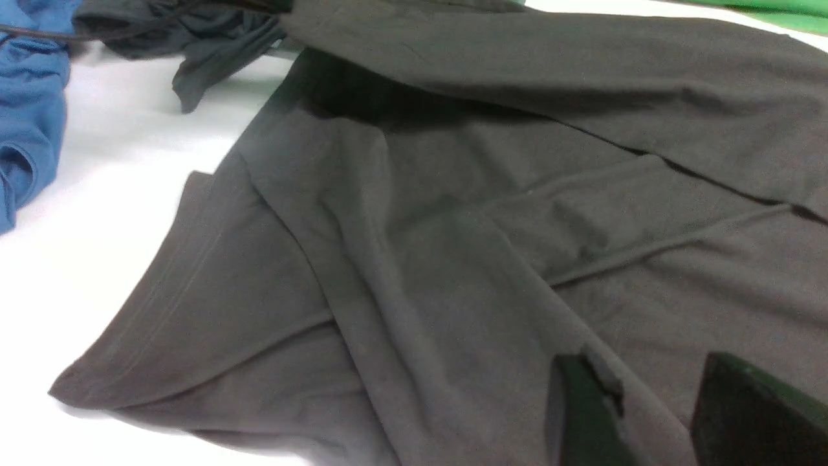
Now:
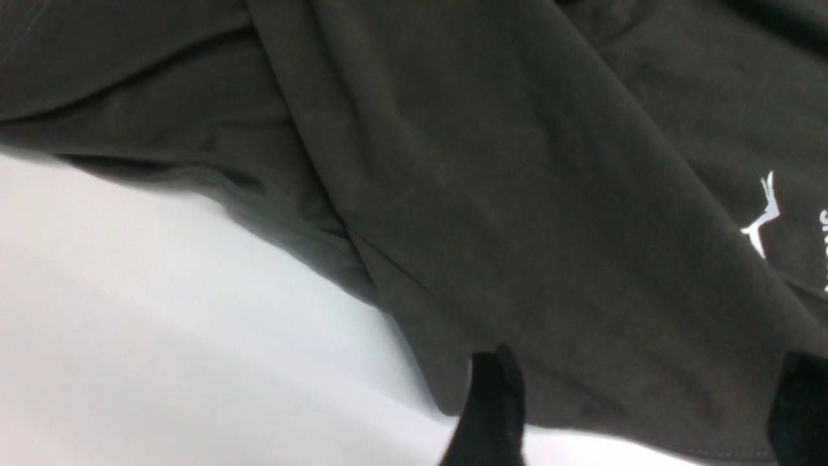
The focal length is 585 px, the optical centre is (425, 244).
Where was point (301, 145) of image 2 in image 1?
[374, 413]
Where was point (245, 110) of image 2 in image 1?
[329, 385]
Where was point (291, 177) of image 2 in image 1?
[366, 440]
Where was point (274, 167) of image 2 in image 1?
[353, 432]
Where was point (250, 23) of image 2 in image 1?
[331, 318]
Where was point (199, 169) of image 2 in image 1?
[295, 437]
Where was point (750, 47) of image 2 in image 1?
[715, 318]
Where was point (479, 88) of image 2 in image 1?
[508, 360]
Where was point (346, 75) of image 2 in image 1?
[405, 354]
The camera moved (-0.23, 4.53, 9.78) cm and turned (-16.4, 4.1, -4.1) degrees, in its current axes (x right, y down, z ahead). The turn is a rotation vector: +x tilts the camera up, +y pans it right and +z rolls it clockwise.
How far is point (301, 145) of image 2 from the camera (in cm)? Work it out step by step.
In image 1: (374, 413)
Lens distortion: small
With the camera's turn undone = (374, 413) rotated by (16.4, -4.1, 4.1) degrees = (328, 236)
Disparity in y = 236 - 145 = 91 px
Pixels from centre = 236 - 244 = -8 px
Depth = (focal length * move down - pixels from centre * move ahead) / disparity = (585 * 4.53 - (-8) * 9.78) / 91 = (2650.05 - (-78.24)) / 91 = 2728.29 / 91 = 30.0 cm
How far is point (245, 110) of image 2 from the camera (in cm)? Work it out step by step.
In image 1: (329, 385)
Lens distortion: small
With the camera's turn undone = (329, 385) rotated by (16.4, -4.1, 4.1) degrees = (284, 207)
Disparity in y = 207 - 110 = 97 px
Pixels from centre = 207 - 244 = -37 px
Depth = (focal length * move down - pixels from centre * move ahead) / disparity = (585 * 4.53 - (-37) * 9.78) / 97 = (2650.05 - (-361.86)) / 97 = 3011.91 / 97 = 31.1 cm
